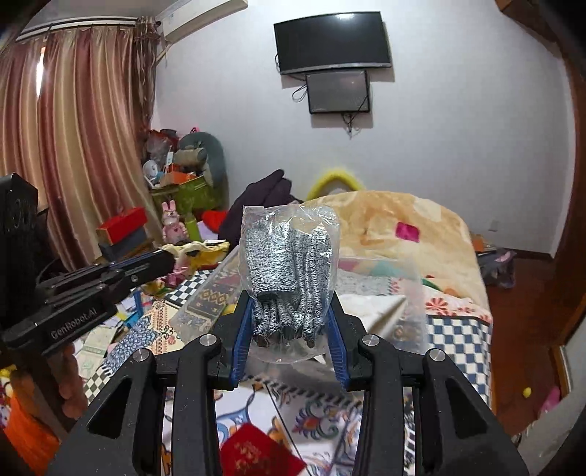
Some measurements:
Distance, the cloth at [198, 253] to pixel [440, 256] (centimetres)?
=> 65cm.
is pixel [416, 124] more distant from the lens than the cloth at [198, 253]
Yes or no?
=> Yes.
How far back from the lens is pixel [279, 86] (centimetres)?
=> 132cm.
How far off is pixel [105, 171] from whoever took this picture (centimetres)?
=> 129cm.
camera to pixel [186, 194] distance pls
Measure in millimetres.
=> 1495mm.
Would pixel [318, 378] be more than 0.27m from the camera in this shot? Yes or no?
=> No.
